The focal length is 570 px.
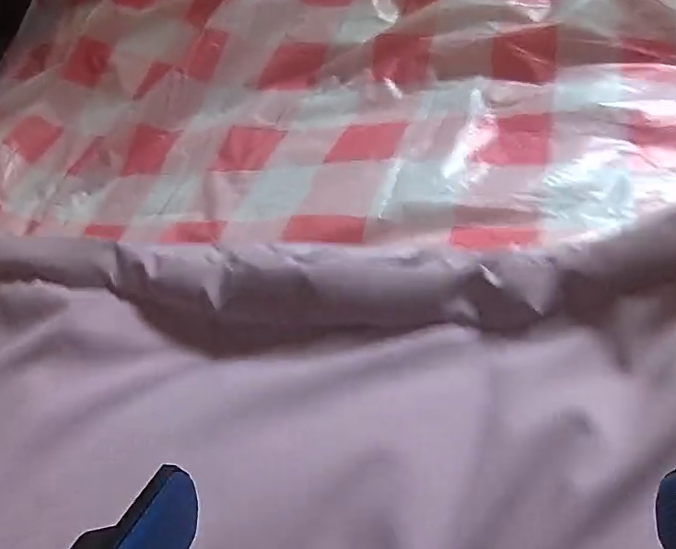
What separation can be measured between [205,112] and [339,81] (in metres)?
0.117

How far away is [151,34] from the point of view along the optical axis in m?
0.562

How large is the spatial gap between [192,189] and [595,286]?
300 mm

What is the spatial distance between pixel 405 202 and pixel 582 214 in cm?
10.0

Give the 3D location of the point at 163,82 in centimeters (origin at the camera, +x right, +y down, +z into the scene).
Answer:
(-17.3, -18.5, 51.4)

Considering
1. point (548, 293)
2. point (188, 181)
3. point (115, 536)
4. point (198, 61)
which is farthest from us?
point (198, 61)

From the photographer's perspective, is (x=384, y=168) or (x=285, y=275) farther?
(x=384, y=168)

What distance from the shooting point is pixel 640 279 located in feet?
0.594

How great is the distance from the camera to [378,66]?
1.451 ft

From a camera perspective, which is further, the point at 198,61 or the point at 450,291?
the point at 198,61

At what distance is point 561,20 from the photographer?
405 mm

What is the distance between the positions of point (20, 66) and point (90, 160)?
0.692 feet

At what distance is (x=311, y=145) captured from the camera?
39.4 centimetres

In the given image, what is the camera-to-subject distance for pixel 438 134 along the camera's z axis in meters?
0.362

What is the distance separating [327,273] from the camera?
21.1cm

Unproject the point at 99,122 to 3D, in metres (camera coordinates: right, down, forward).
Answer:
(-0.239, -0.151, 0.518)

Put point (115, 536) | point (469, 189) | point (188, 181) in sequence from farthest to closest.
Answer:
point (188, 181) → point (469, 189) → point (115, 536)

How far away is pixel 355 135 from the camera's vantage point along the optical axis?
38.8 cm

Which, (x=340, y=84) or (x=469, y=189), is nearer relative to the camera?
(x=469, y=189)

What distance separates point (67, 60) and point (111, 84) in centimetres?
7.8

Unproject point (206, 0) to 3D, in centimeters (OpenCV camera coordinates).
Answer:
(-14.9, -29.5, 55.6)

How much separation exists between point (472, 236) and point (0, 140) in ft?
1.643

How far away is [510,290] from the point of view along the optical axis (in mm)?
193
